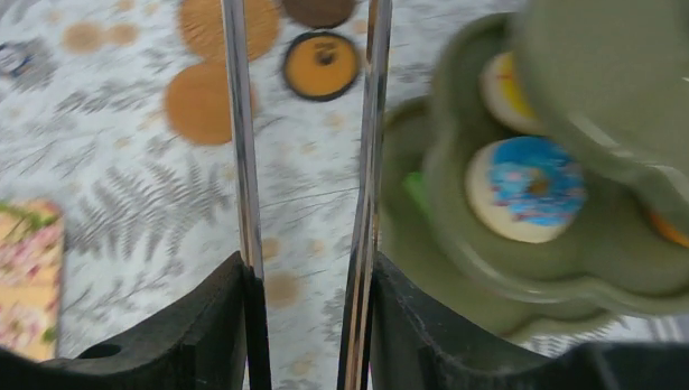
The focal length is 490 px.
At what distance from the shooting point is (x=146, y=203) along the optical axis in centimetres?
43.2

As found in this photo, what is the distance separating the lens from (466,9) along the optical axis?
55.9 cm

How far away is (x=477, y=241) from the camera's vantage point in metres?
0.31

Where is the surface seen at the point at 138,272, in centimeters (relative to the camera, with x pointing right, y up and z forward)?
(-18.1, -6.8, 41.1)

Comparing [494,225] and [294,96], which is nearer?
[494,225]

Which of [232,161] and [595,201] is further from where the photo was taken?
[232,161]

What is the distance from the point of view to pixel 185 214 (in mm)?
434

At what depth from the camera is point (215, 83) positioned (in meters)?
0.48

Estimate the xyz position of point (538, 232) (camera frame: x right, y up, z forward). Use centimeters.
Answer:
(11.9, -2.3, 30.7)

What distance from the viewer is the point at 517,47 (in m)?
0.23

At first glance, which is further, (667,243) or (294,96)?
(294,96)

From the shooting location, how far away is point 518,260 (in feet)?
1.02

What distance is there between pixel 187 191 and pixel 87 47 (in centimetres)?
18.9

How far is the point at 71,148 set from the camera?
17.23 inches

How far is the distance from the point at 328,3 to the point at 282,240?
0.27 meters

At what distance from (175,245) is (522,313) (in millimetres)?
315

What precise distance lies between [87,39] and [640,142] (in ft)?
1.60

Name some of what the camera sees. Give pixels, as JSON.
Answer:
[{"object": "tong blades", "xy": [235, 95]}]
